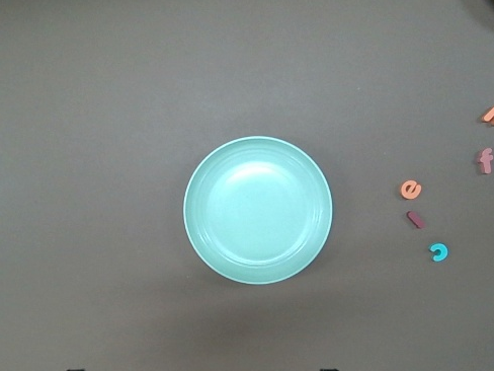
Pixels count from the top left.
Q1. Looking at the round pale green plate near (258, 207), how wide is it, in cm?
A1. 19.6

